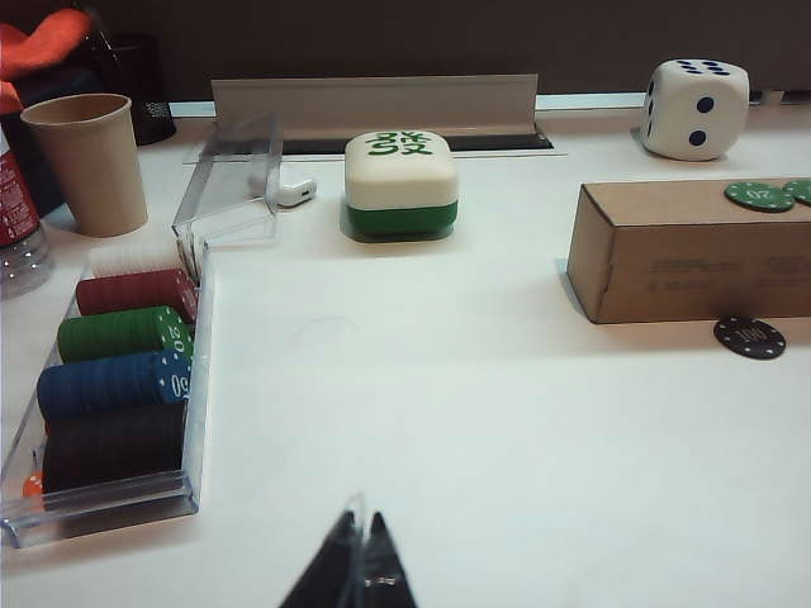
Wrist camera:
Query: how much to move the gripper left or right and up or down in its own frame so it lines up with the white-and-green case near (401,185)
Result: left by 0.5 cm and down by 4.6 cm
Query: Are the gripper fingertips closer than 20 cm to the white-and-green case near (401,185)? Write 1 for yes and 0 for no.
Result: 0
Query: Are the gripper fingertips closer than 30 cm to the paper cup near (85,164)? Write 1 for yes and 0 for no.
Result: 0
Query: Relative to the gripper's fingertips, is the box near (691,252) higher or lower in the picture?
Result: higher
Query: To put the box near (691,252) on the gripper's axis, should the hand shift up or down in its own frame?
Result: down
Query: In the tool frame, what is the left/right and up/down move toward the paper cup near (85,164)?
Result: left by 23.2 cm and down by 3.3 cm
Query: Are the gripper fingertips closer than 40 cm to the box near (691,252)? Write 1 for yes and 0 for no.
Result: 1
